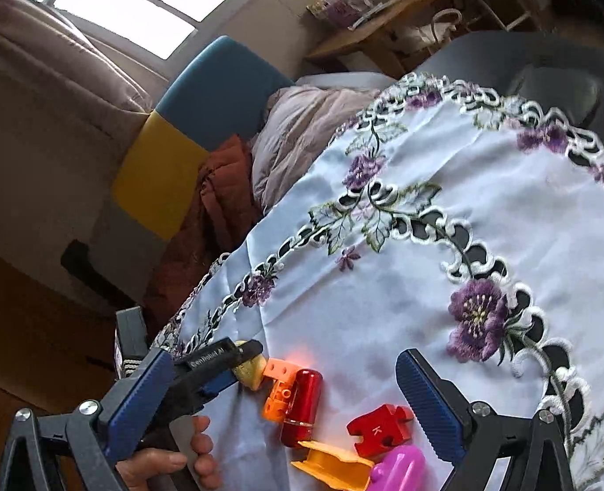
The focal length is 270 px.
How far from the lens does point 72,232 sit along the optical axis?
1.04 metres

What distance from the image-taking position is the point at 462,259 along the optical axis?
0.19 metres

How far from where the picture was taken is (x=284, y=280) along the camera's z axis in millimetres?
336

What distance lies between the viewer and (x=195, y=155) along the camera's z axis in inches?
33.55

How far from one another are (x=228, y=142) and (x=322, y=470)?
780 mm

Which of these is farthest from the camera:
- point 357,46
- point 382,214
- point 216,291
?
point 357,46

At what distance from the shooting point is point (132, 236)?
934mm

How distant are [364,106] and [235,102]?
1.769 feet

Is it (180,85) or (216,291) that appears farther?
(180,85)

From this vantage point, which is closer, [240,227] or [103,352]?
[240,227]

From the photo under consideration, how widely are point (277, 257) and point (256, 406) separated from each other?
0.20 metres

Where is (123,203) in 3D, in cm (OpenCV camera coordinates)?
(-68.9, -18.2, 88.2)

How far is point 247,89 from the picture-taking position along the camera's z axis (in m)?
0.80

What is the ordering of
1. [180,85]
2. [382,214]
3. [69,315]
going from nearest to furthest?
[382,214]
[180,85]
[69,315]

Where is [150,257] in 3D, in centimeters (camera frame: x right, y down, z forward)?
(-61.6, 4.0, 97.9)

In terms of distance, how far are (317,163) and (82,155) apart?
3.893 feet

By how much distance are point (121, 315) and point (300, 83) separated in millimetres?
918

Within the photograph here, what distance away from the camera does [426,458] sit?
123 mm

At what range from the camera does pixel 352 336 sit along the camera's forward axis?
22.8 cm

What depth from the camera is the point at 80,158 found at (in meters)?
0.91

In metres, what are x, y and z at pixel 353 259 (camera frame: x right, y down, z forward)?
(0.053, 0.014, 0.275)

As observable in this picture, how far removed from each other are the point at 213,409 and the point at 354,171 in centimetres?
36.7

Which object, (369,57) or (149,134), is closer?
(369,57)
